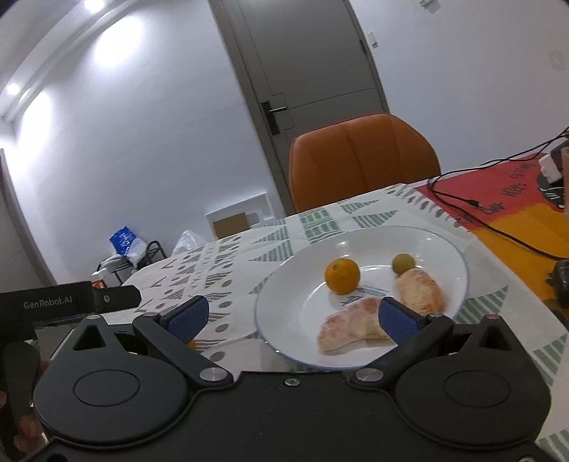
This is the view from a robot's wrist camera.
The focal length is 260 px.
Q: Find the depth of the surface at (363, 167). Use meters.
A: Somewhere near 0.795 m.
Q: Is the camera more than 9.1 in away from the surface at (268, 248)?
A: yep
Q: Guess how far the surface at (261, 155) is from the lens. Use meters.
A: It's 1.672 m away.
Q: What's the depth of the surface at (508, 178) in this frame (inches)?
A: The camera is 15.7 in from the surface at (508, 178).
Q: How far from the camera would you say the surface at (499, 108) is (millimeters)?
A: Its depth is about 607 mm.
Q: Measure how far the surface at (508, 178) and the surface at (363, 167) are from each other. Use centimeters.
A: Approximately 46.1 cm.
